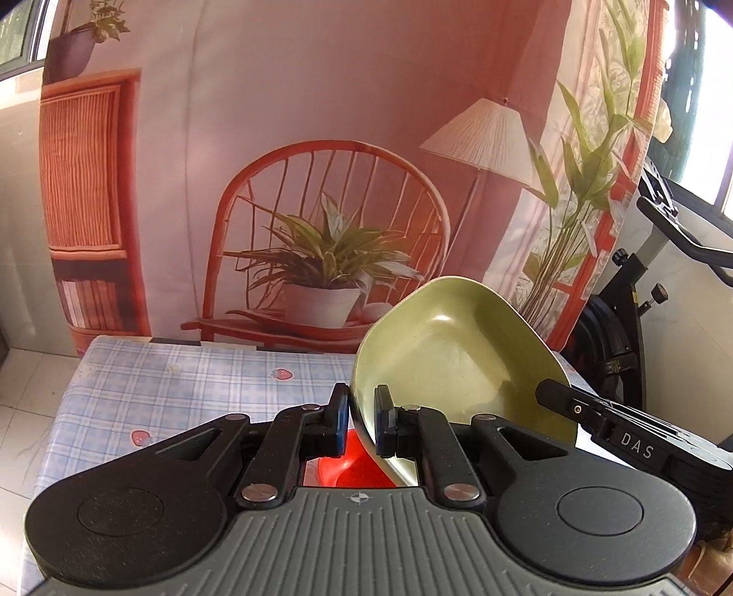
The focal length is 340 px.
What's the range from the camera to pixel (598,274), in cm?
Approximately 73.8 cm.
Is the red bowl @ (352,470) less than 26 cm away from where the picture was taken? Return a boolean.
False
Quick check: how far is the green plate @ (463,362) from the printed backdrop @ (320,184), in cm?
Looks like 37.6 cm.
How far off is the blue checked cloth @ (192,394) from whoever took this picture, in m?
Around 0.408 m.
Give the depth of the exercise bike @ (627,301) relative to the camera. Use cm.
Approximately 74.2 cm.
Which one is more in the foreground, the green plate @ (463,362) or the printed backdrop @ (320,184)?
The green plate, I think.
